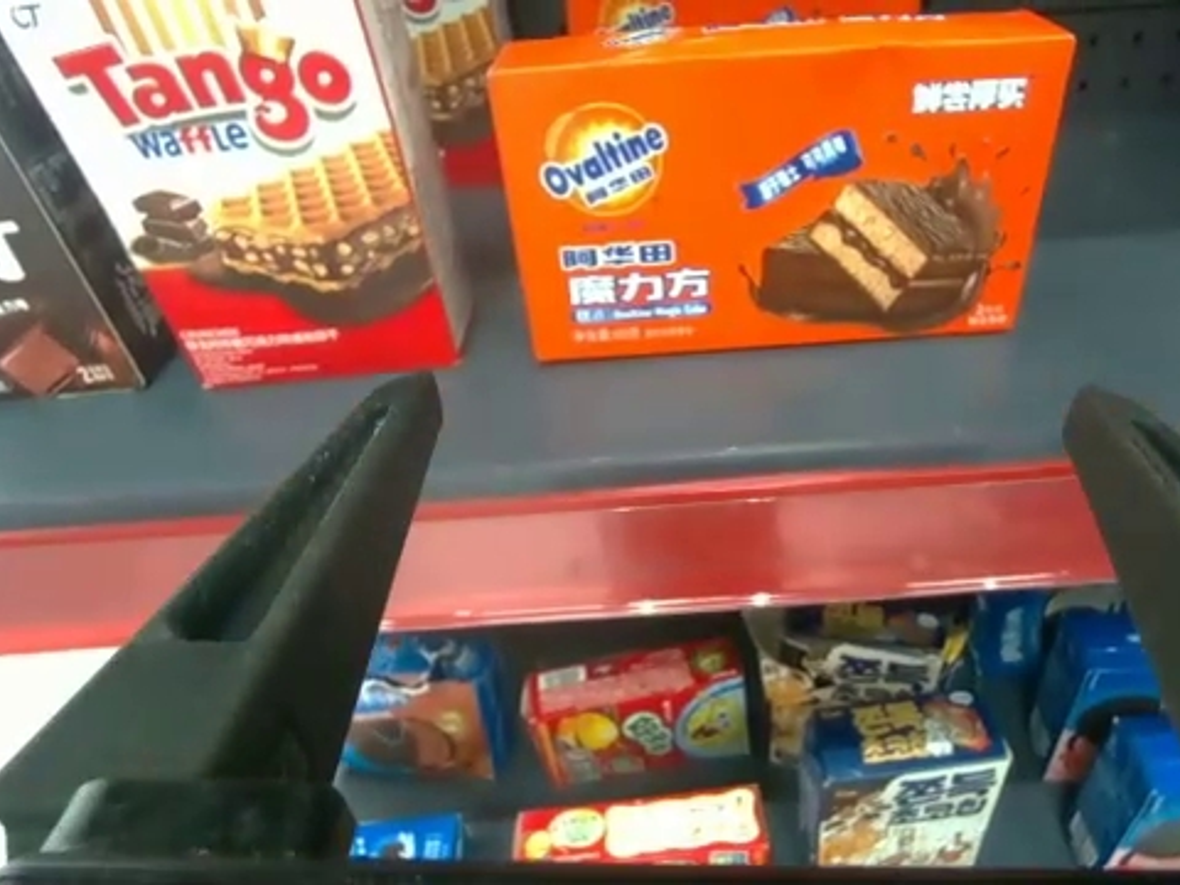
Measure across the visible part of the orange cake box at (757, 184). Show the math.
Actual span ≈ 17.2 cm
Edges: (510, 201), (1047, 166)
Apparent span = √((1047 − 510)² + (201 − 166)²) = 538 px
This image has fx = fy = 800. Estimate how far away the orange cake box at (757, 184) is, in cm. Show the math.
Depth = focal length × actual span / apparent span = 800 × 17.2 / 538 = 25.6 cm
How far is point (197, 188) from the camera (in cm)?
24.4
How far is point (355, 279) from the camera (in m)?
0.262
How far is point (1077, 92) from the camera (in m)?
0.460
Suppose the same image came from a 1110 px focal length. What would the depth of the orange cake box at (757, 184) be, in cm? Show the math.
Depth = focal length × actual span / apparent span = 1110 × 17.2 / 538 = 35.5 cm
